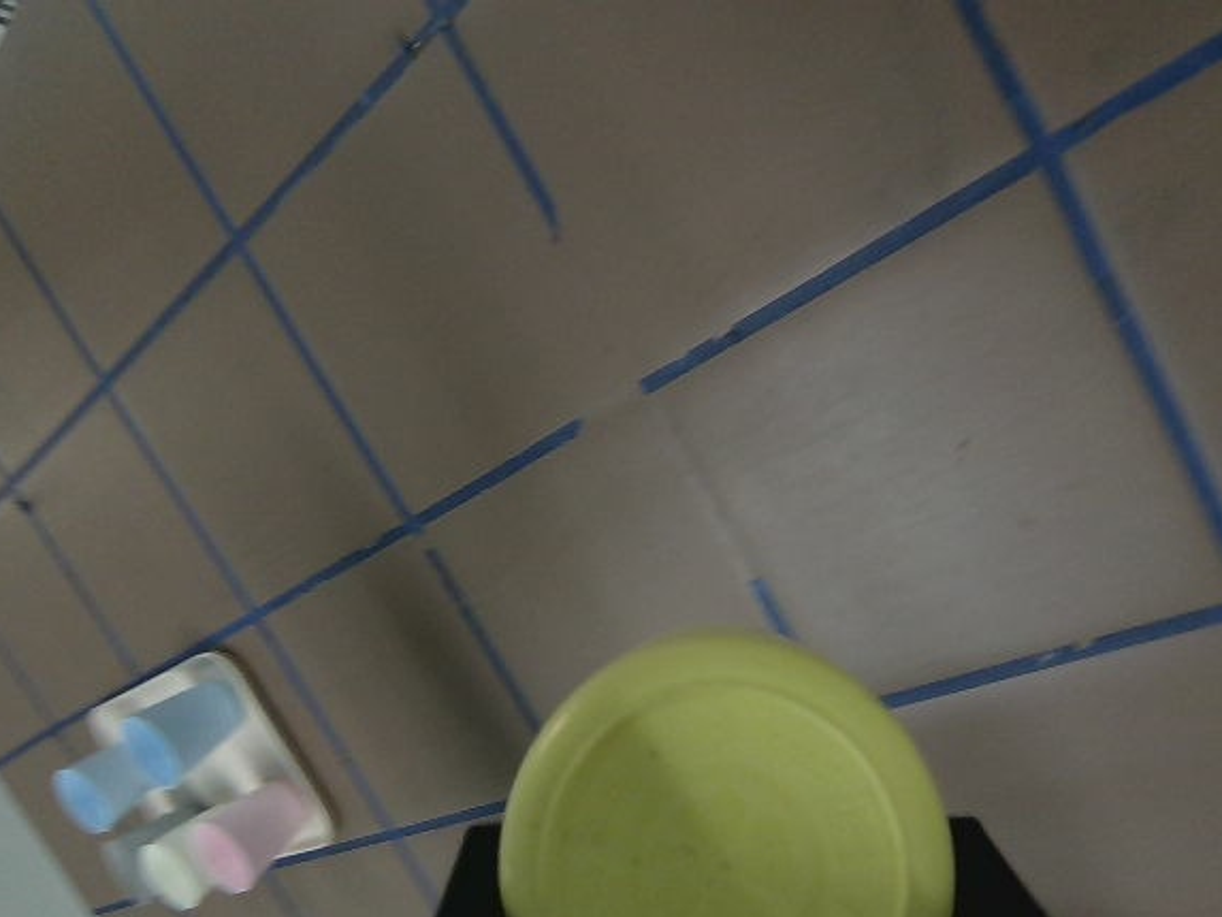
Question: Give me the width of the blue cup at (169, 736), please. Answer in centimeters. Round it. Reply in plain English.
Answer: In reality, the blue cup at (169, 736) is 6 centimeters wide.

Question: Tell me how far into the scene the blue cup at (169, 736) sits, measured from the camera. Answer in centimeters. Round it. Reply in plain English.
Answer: The estimated depth of the blue cup at (169, 736) from the camera is 89 centimeters.

